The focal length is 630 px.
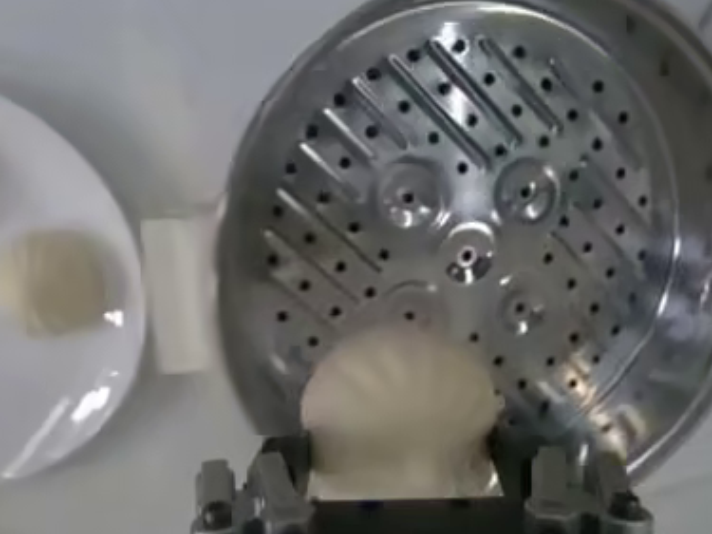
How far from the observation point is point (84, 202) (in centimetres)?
47.6

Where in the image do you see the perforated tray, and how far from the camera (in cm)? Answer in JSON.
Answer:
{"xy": [538, 272], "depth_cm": 38.9}

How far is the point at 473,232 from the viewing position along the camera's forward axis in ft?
1.239

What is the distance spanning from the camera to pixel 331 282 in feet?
1.237

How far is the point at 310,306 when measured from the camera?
1.243 feet

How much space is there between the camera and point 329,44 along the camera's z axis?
0.279 m

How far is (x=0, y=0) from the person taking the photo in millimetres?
456

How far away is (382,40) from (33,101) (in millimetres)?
279

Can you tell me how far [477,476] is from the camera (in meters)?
0.231

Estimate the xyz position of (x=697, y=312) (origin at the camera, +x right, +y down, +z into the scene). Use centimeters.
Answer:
(20.8, 2.7, 36.7)

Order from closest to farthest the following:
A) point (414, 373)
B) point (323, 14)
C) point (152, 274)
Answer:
point (414, 373) → point (152, 274) → point (323, 14)

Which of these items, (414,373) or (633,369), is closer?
(414,373)

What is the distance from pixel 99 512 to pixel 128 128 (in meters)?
0.332

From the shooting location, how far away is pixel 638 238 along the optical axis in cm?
39.7

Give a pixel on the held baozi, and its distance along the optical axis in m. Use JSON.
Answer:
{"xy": [397, 405], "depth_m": 0.231}

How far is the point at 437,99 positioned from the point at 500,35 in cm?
5.0

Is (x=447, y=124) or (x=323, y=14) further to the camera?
(x=323, y=14)

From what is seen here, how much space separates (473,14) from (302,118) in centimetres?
10.8

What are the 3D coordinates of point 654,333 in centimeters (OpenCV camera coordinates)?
(19.6, 4.4, 39.9)
